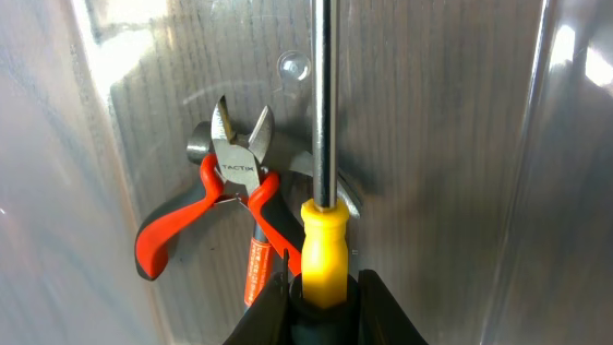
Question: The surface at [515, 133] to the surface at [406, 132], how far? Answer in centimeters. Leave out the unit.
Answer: 3.9

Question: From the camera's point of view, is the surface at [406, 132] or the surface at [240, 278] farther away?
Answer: surface at [240, 278]

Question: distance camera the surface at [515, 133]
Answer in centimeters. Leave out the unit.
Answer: 12.4

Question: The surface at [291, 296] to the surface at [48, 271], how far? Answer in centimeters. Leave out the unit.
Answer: 17.4

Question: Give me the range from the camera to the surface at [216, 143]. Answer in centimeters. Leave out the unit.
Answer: 10.7

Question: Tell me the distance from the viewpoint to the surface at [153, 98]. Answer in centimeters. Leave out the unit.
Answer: 14.3

